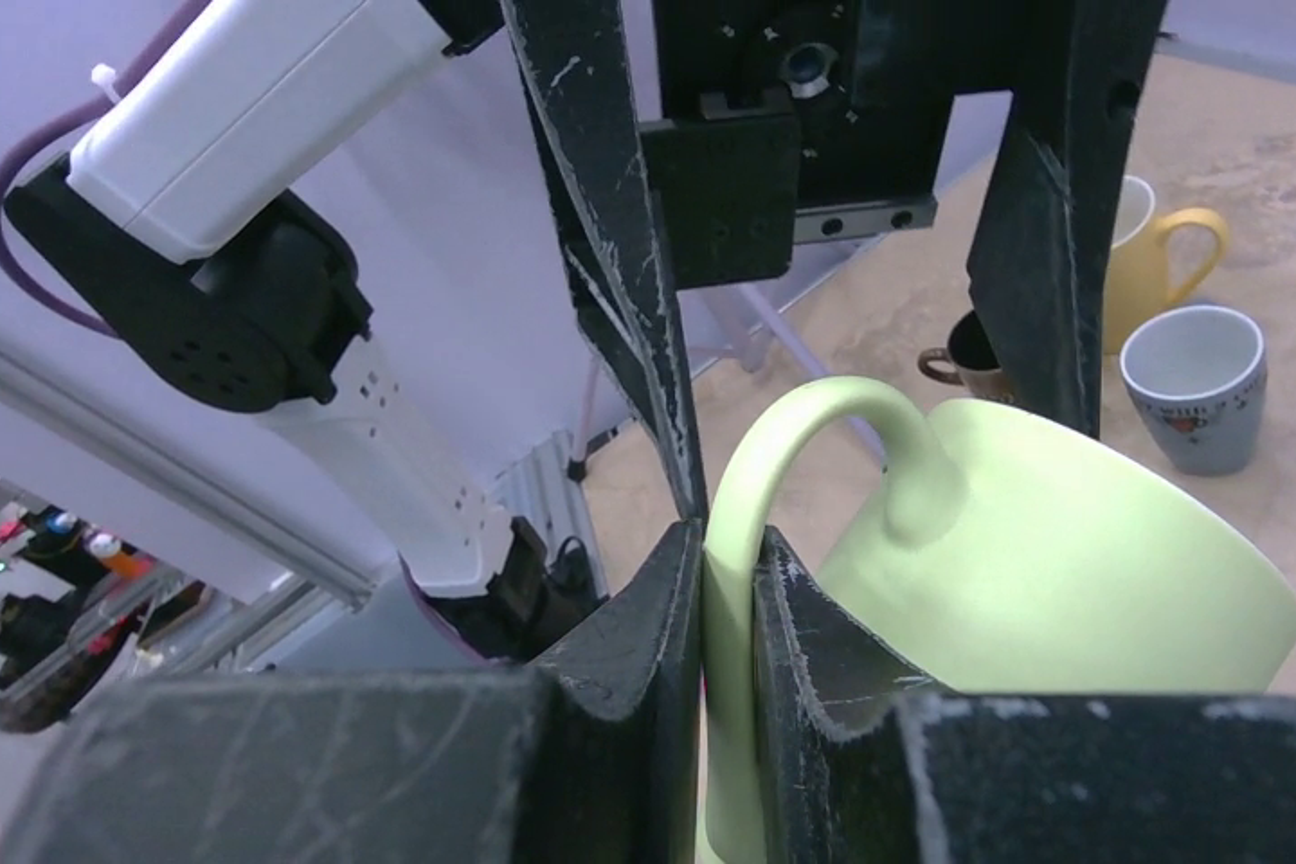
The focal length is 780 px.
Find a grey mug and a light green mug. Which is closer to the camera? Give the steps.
Grey mug: pixel (1196, 351), depth ≈ 44.1 cm
Light green mug: pixel (1032, 566), depth ≈ 12.3 cm
Comparison: 12.3 < 44.1
Answer: light green mug
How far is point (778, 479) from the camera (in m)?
0.12
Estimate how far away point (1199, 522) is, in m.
0.12
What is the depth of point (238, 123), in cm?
28.4
